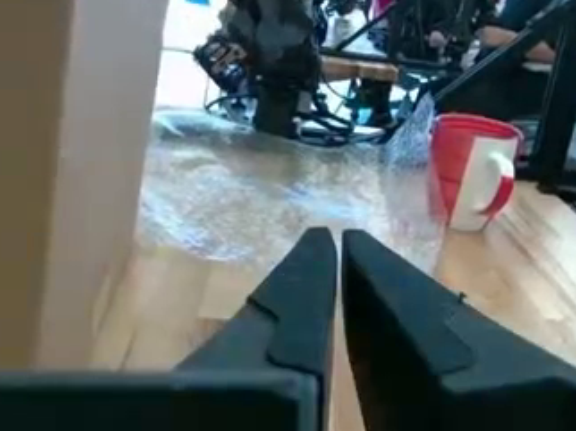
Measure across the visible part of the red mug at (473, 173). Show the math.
Actual size ≈ 7.6 cm
Endpoints: (433, 166), (514, 181)
Size in pixels = √((514 - 433)² + (181 - 166)²) = 82 px
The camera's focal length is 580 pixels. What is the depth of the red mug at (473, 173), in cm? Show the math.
Distance = focal length · actual size / size in pixels = 580 · 7.6 / 82 = 53.8 cm
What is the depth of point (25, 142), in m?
0.168
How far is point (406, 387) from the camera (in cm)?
6.8
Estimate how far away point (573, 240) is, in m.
0.549
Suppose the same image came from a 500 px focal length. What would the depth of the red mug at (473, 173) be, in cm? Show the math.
Distance = focal length · actual size / size in pixels = 500 · 7.6 / 82 = 46.3 cm
